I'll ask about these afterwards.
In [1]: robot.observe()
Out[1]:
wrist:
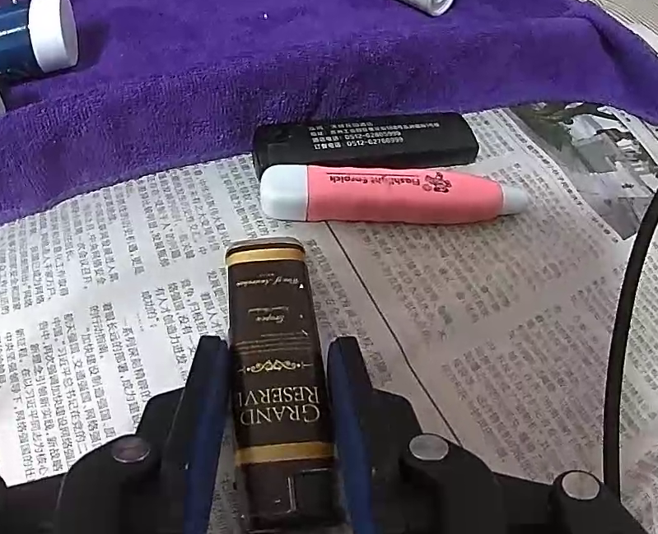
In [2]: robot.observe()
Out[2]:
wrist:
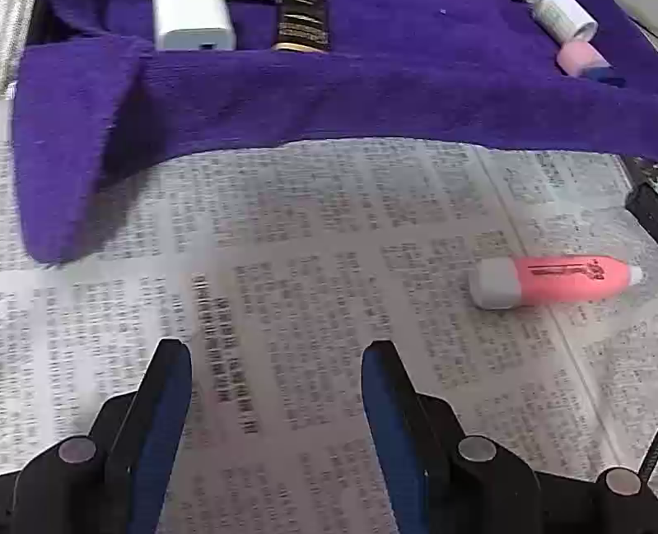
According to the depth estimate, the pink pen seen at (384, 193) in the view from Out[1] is 0.15 m from the camera.
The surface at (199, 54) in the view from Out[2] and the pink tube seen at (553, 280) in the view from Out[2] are 0.14 m apart.
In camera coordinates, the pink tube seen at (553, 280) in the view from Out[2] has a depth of 0.17 m.
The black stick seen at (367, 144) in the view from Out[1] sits 0.16 m from the camera.
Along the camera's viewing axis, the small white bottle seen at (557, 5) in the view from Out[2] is 0.25 m out.
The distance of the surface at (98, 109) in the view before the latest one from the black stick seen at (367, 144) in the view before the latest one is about 0.09 m.
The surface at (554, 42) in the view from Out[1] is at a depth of 0.18 m.
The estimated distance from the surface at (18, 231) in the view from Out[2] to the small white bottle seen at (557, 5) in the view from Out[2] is 0.30 m.
